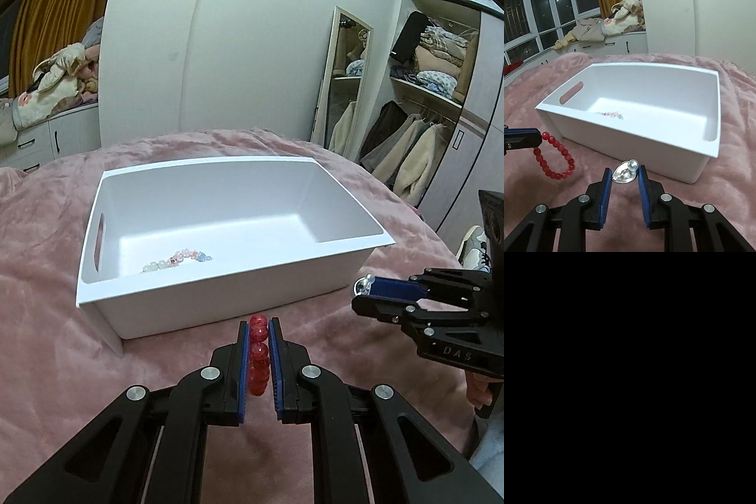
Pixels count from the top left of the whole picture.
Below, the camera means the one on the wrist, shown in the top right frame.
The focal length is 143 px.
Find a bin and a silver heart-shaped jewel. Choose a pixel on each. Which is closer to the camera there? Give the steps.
Bin: pixel (671, 163), depth ≈ 15.7 cm
Silver heart-shaped jewel: pixel (625, 176), depth ≈ 11.8 cm
Compare the depths: 11.8 < 15.7
Closer to the camera: silver heart-shaped jewel
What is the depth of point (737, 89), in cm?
29.1
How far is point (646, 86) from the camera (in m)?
0.284
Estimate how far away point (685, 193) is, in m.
0.165
